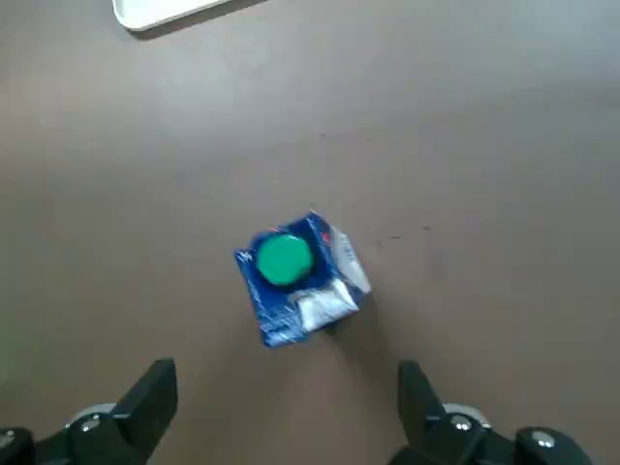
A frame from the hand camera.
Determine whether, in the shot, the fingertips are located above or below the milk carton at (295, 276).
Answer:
below
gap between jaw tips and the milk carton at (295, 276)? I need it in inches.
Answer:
about 3.6 inches
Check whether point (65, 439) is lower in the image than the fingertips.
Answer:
yes
